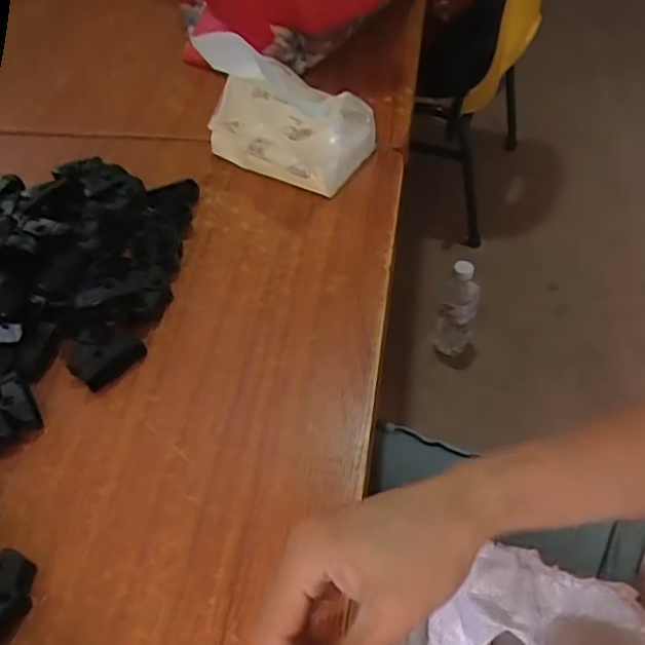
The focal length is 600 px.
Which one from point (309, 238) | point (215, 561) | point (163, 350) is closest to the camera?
point (215, 561)

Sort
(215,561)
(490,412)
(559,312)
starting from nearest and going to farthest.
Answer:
(215,561) < (490,412) < (559,312)

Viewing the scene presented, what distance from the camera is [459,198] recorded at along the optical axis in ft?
4.000

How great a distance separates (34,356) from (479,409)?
0.776 metres

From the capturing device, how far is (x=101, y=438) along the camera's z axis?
0.389m

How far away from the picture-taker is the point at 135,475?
37.5 centimetres

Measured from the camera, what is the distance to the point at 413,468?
504mm

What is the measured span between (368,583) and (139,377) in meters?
0.242

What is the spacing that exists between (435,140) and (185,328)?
0.807 metres

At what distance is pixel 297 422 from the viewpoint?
0.390 m

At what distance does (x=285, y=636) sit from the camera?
0.239 metres

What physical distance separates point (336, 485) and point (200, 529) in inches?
3.30

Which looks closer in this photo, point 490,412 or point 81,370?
point 81,370

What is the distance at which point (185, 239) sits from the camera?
502 millimetres

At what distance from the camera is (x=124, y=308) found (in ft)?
1.431

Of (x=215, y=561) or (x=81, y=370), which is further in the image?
(x=81, y=370)

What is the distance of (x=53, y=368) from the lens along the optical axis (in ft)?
1.402

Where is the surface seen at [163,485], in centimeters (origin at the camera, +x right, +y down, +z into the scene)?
(-9.8, 10.1, 37.0)

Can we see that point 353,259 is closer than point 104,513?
No

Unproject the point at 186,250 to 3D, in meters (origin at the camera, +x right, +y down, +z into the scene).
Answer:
(-0.113, -0.060, 0.495)

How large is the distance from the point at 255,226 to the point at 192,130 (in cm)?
15.9

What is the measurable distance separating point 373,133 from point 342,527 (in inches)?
15.60

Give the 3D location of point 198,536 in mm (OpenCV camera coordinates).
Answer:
(-72, 125, 349)
